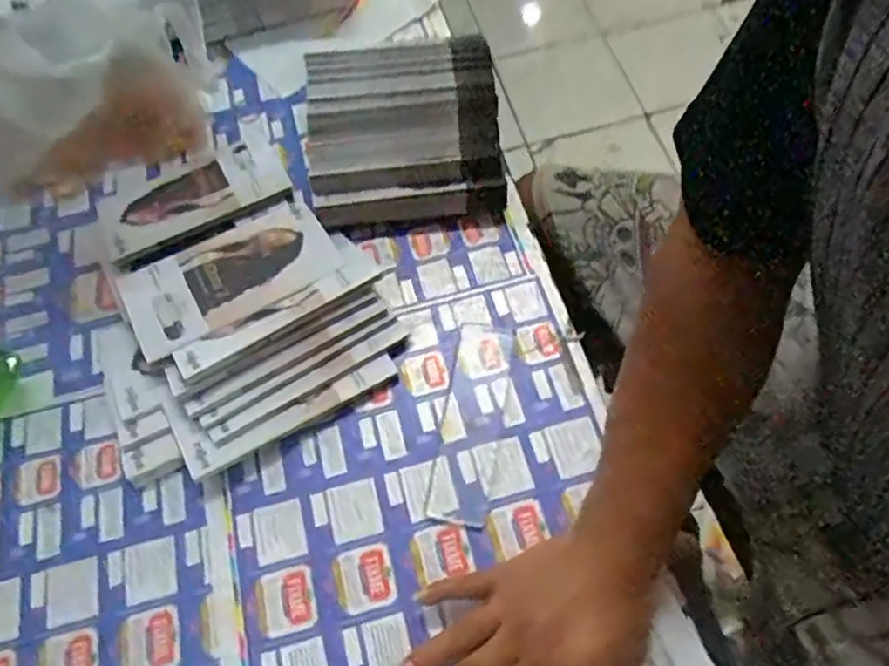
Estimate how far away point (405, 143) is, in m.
0.601
